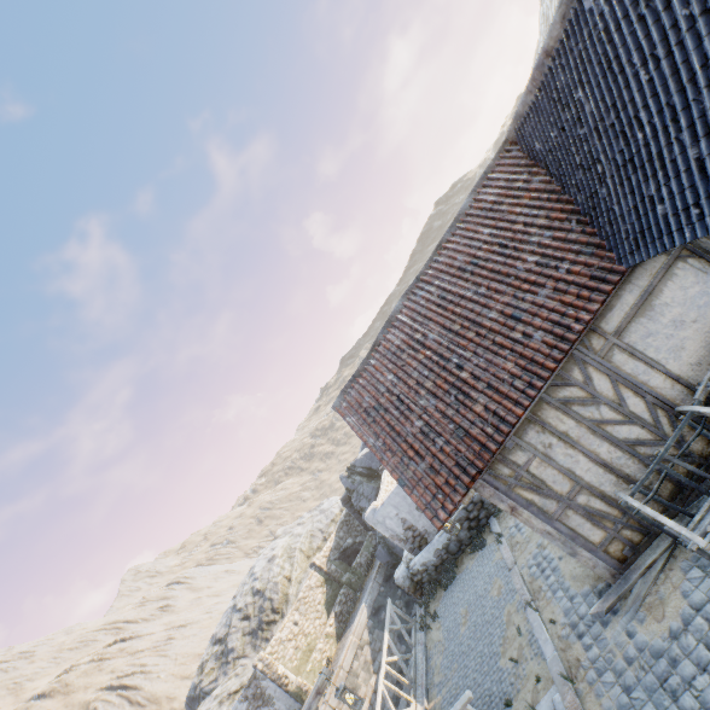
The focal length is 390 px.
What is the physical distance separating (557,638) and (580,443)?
3.70 meters

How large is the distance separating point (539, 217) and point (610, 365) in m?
3.31

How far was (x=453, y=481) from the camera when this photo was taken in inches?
269

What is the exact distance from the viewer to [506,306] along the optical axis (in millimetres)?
7551

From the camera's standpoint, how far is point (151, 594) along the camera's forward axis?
78.5 metres

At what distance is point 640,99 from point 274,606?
30.8 metres

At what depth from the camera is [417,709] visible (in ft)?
30.6

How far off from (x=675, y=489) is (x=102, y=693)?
6455cm

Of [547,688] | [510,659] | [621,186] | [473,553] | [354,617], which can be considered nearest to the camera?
[621,186]

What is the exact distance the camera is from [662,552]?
5.93 m

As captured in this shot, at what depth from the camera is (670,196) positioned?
485 cm

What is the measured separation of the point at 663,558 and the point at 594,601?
150 cm

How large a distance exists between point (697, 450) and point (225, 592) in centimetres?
8421

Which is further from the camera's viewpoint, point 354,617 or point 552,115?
point 354,617

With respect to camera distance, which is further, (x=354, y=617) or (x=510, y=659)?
(x=354, y=617)

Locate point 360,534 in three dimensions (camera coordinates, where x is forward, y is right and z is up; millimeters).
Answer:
(26613, 425, -12577)

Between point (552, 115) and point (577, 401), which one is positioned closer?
point (577, 401)

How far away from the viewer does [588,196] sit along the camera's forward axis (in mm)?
6706

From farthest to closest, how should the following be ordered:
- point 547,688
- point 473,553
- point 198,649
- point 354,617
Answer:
point 198,649 > point 354,617 > point 473,553 > point 547,688

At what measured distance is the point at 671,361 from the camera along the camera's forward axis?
6236 millimetres

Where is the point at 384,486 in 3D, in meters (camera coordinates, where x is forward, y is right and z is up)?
(17.35, 1.37, -5.98)

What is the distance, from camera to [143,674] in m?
46.9

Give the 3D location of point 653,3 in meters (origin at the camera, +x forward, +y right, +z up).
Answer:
(4.32, 3.27, 3.83)
